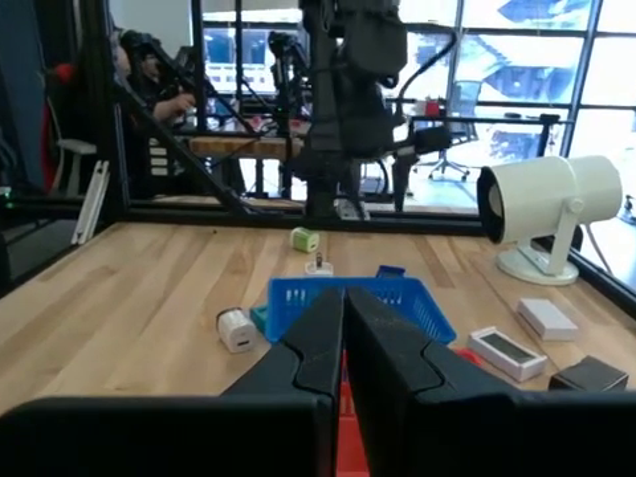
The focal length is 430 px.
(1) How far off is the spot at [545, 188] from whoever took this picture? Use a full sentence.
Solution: The camera sees the spot at [545, 188] at a depth of 54.4 centimeters.
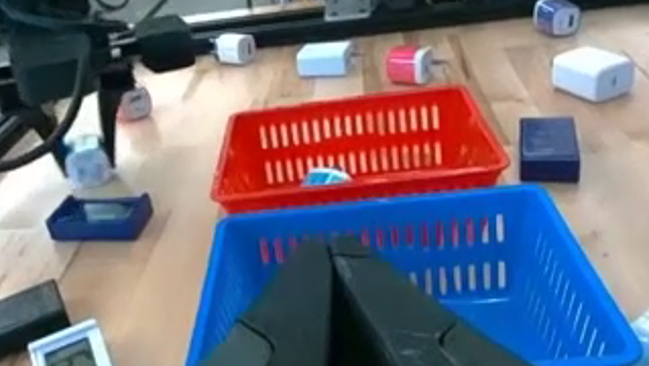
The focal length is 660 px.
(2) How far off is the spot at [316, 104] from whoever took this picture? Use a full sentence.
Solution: The camera sees the spot at [316, 104] at a depth of 43.1 centimeters.
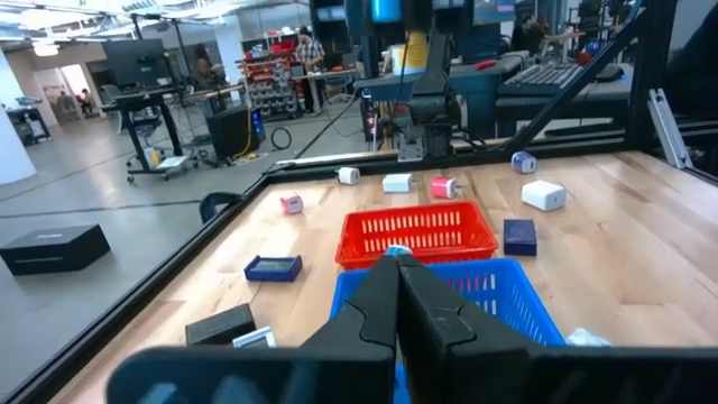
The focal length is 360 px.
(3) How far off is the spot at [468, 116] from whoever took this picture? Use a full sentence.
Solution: The camera sees the spot at [468, 116] at a depth of 101.4 centimeters.
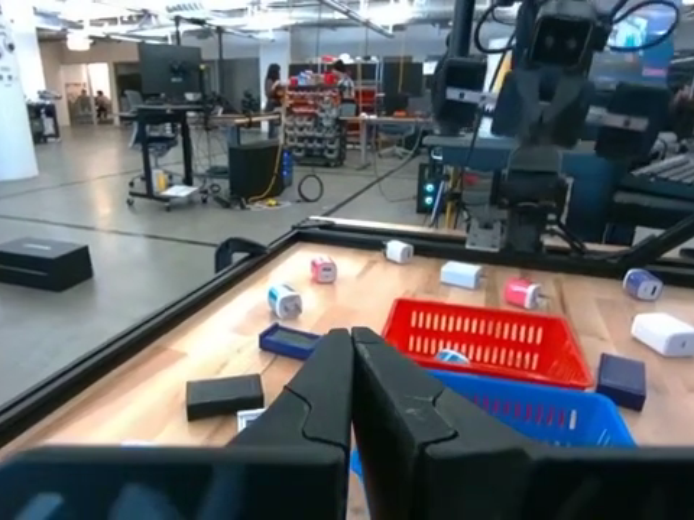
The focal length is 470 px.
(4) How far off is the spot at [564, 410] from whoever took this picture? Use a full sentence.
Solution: The camera sees the spot at [564, 410] at a depth of 32.2 centimeters.
